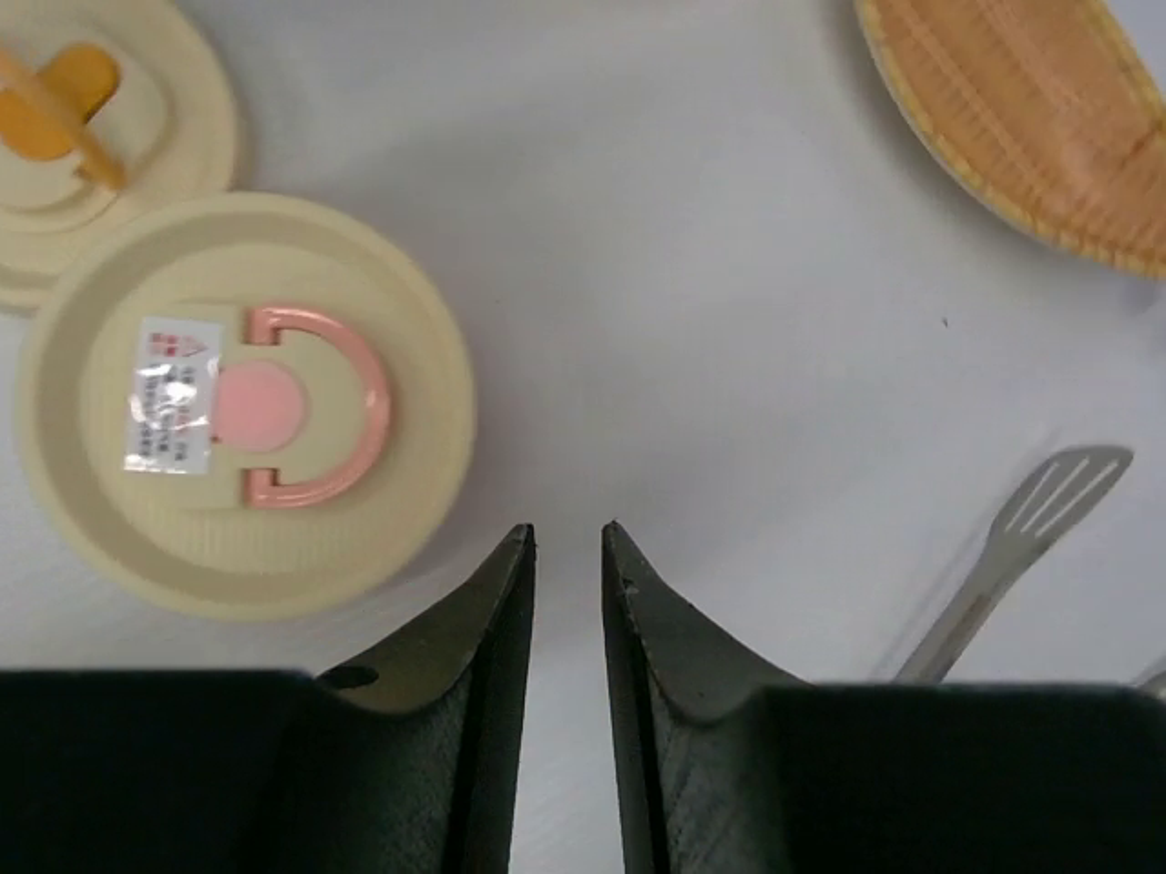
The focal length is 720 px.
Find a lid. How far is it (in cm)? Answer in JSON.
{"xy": [245, 408], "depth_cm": 18.5}
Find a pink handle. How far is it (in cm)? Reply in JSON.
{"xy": [268, 319], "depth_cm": 18.8}
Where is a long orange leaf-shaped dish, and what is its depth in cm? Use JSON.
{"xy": [1030, 95], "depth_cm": 30.0}
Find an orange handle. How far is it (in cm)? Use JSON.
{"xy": [115, 181], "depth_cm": 22.2}
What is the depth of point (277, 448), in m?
0.187
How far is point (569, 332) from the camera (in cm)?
27.0
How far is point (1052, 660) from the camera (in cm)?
31.5
